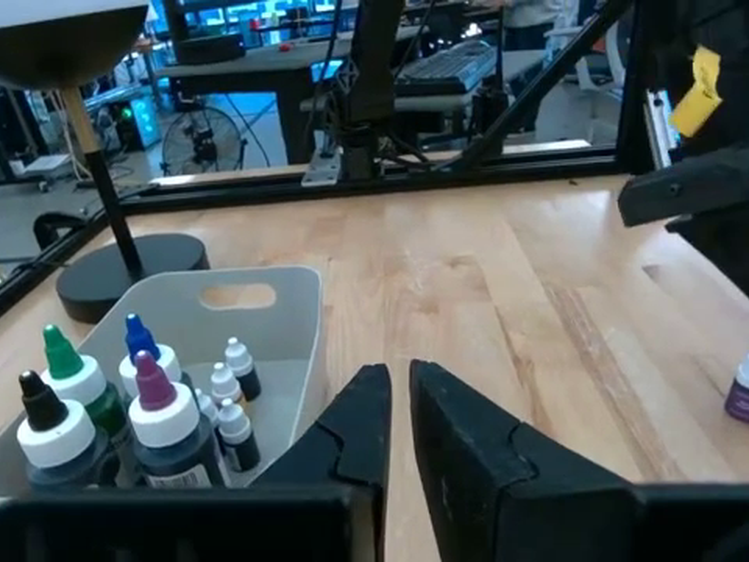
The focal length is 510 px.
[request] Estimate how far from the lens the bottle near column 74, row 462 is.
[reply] Around 21.7 centimeters.
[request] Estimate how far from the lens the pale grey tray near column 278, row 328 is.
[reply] Around 38.0 centimeters.
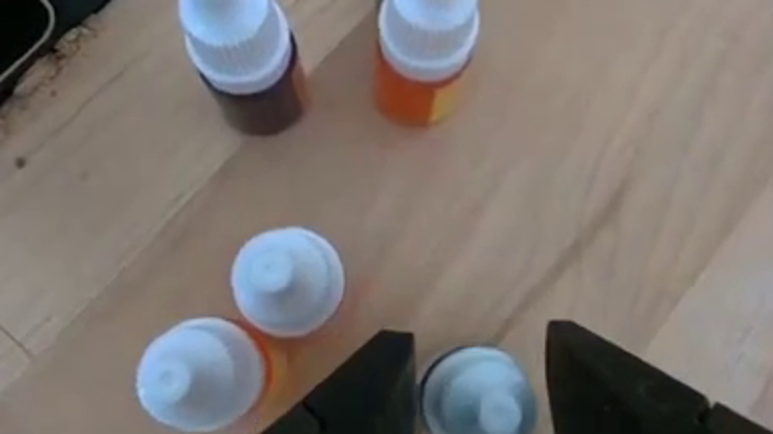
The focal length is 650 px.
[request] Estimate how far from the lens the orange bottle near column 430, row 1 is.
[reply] Around 10.3 centimeters.
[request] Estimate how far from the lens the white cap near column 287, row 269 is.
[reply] Around 9.4 centimeters.
